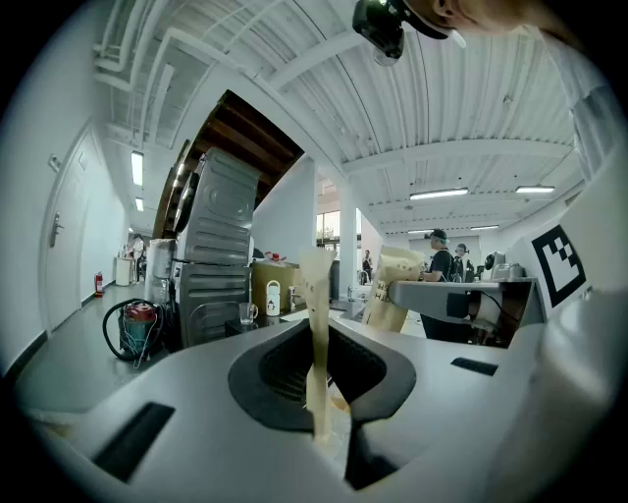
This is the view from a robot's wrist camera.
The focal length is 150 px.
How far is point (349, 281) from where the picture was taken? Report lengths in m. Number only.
2.40
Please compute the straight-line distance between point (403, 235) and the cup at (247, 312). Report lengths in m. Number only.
5.14
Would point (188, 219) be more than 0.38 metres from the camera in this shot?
yes
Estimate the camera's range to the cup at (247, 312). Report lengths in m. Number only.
0.72
